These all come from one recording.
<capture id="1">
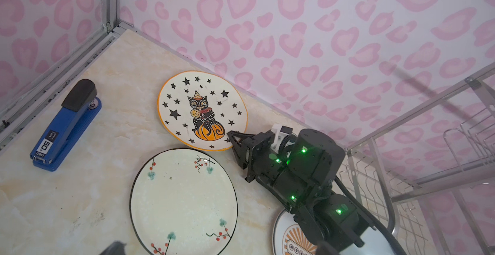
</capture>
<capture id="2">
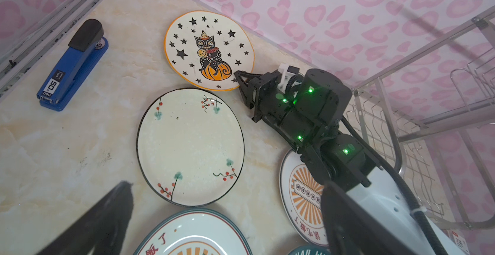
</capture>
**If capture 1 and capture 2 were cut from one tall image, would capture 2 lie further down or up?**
Down

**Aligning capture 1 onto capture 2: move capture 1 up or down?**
Up

